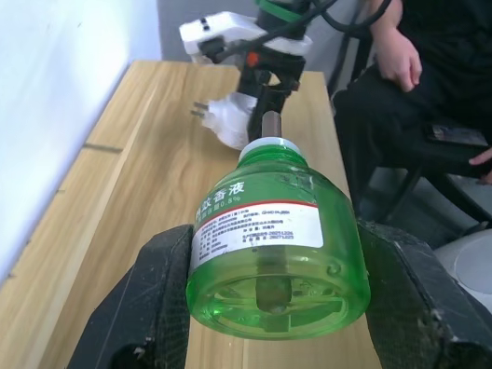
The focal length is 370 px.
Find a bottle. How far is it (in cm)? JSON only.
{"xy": [272, 252], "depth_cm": 7.1}
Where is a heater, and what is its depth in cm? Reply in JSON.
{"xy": [230, 121], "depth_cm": 36.7}
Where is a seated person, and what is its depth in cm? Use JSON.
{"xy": [469, 75], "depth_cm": 86.9}
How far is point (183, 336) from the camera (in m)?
0.076
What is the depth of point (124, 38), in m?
0.520
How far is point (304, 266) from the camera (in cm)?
7.1
